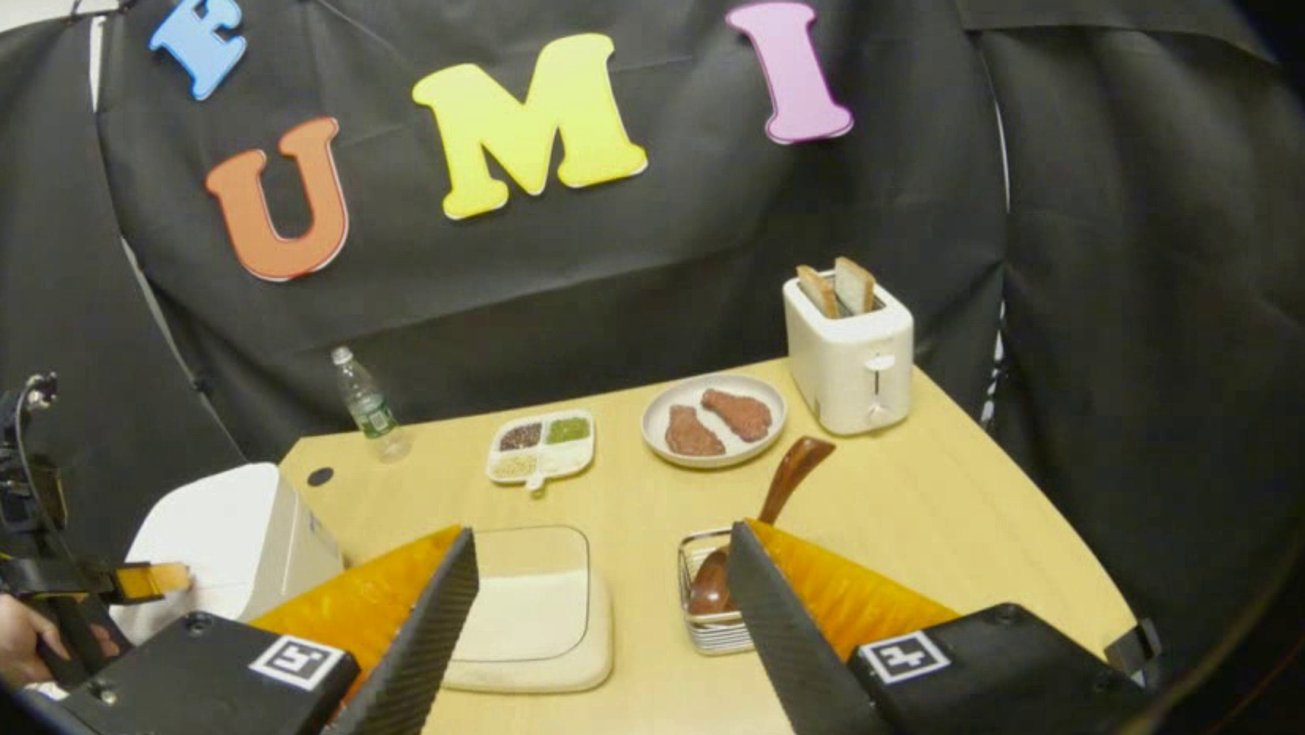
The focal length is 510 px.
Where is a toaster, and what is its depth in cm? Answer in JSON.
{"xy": [847, 353], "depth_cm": 53.4}
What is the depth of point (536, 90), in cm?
77.6
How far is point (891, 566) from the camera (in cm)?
38.5
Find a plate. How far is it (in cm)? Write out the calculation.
Pixel: (686, 395)
Edges: (642, 421), (784, 421)
Span in the image = 784 − 642 = 142 px
Real span ≈ 20.0 cm
Distance = focal length × real span / span in the image = 510 × 20.0 / 142 = 71.8 cm
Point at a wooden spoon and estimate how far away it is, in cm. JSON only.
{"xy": [804, 456], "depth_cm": 34.2}
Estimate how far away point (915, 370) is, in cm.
66.1
